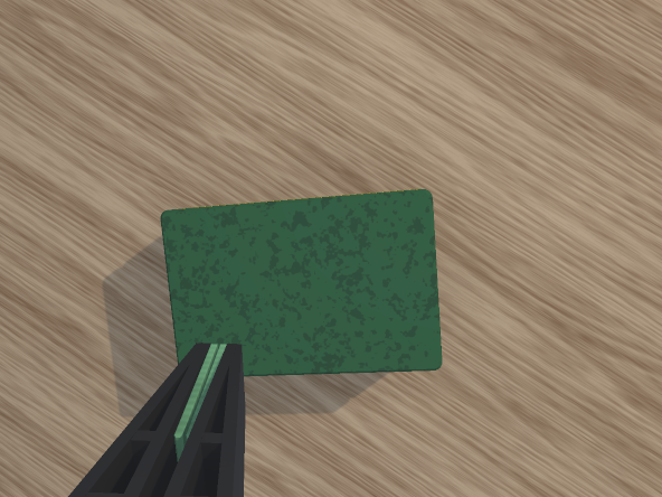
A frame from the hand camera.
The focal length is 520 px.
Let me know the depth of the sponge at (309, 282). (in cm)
Its depth is about 17.9 cm.

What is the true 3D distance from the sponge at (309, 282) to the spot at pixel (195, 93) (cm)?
About 9.4 cm.

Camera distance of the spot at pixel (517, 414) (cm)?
About 20.9 cm.

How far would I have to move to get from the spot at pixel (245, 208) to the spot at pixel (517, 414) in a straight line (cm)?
Around 13.5 cm.

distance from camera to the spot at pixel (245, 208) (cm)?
About 17.9 cm from the camera.

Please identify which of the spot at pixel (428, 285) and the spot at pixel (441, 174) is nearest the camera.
Looks like the spot at pixel (428, 285).

